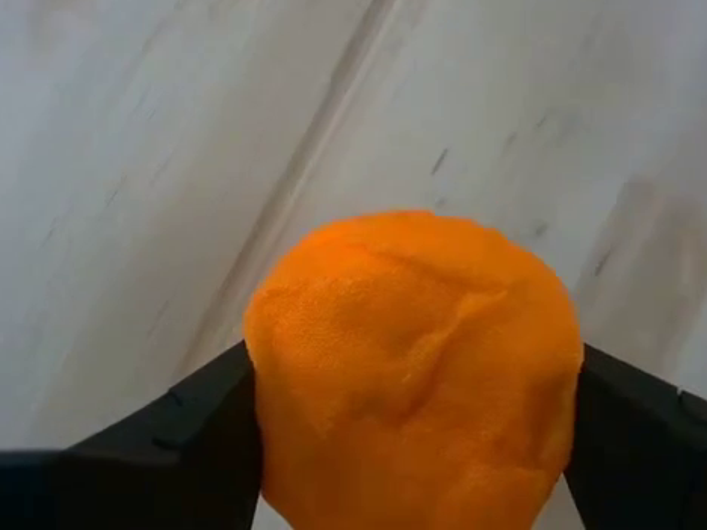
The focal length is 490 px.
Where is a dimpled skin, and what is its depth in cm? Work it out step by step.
Pixel: (414, 334)
Edge pixels: (256, 370), (577, 370)
Span in pixels = 577 − 256 = 321 px
Physical span ≈ 5.7 cm
Depth = focal length × physical span / span in pixels = 490 × 5.7 / 321 = 8.7 cm
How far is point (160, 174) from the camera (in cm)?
14.9
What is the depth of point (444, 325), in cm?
8.1
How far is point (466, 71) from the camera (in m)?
0.160
